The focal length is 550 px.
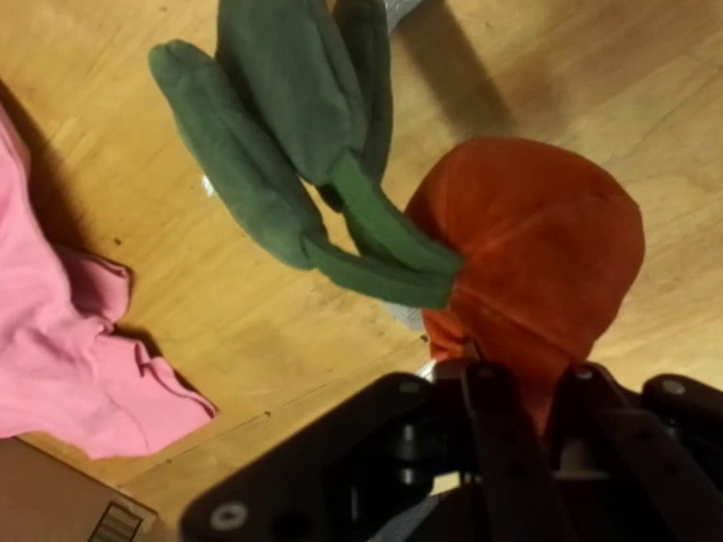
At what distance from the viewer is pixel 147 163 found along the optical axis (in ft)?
1.013

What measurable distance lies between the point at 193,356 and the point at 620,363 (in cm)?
28.8

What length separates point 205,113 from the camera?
5.46 inches

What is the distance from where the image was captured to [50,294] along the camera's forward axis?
0.342m

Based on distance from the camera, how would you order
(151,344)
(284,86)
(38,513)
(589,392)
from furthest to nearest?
(38,513), (151,344), (284,86), (589,392)

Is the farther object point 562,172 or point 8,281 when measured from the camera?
point 8,281

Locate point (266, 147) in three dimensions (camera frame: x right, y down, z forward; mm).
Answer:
(-24, -31, 140)

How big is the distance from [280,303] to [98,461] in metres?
0.289

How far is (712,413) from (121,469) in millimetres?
523

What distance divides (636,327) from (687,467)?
24.8 cm

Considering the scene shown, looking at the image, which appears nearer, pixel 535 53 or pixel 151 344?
pixel 535 53

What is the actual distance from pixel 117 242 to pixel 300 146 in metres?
0.249

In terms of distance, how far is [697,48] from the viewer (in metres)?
0.218

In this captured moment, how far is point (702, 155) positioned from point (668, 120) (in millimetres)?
25

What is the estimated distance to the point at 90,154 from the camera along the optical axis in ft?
1.027

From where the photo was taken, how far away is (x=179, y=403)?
42.6 cm

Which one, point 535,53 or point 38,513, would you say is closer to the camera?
point 535,53

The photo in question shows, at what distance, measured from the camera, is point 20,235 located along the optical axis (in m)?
0.315

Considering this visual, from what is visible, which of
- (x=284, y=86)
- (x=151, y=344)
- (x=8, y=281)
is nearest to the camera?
(x=284, y=86)

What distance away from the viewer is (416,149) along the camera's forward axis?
27.2 cm

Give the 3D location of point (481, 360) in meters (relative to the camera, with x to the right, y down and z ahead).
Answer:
(0.030, 0.023, 0.137)

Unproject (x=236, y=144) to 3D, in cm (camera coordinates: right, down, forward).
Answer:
(-3.1, -3.1, 14.0)

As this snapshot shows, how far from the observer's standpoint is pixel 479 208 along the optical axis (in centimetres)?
14.3
